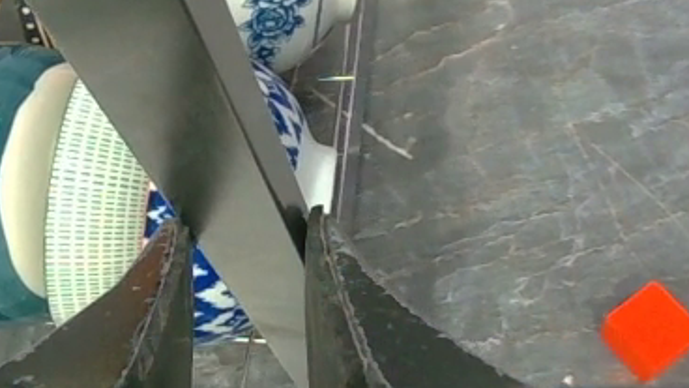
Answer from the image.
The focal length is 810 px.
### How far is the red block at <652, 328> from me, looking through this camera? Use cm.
Approximately 30.1 centimeters.

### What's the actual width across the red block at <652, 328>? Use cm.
Approximately 3.0 centimeters.

